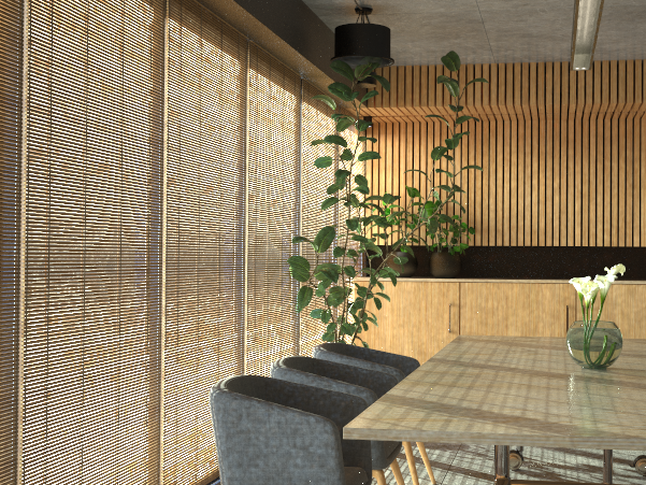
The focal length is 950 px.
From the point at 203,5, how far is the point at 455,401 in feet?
11.0

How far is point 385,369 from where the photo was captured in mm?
5718

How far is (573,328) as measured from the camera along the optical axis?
15.9ft

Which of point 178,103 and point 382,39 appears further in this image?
point 382,39

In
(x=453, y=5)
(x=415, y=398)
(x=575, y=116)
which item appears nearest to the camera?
(x=415, y=398)

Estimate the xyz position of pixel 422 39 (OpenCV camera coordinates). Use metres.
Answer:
(0.91, -1.86, 8.66)

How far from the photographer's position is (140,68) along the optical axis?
519cm

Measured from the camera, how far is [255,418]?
4.06 metres

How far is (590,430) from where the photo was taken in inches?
123

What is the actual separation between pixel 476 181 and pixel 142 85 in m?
5.99

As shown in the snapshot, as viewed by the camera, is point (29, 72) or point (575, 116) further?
point (575, 116)

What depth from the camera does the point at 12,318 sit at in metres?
4.08

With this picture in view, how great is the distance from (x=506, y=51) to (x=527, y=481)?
6.07m

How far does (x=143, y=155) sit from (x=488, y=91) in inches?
207

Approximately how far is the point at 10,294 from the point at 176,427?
1.95 meters

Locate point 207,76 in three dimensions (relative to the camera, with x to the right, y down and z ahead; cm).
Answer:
(-73, -106, 619)

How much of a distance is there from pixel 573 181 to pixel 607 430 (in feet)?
25.5

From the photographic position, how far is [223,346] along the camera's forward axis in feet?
21.2

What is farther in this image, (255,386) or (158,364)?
(158,364)

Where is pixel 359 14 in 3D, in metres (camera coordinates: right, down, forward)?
(0.30, -1.84, 7.68)

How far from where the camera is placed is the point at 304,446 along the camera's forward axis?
157 inches

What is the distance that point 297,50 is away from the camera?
732cm

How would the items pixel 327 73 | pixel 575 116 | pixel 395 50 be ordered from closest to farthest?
1. pixel 327 73
2. pixel 395 50
3. pixel 575 116
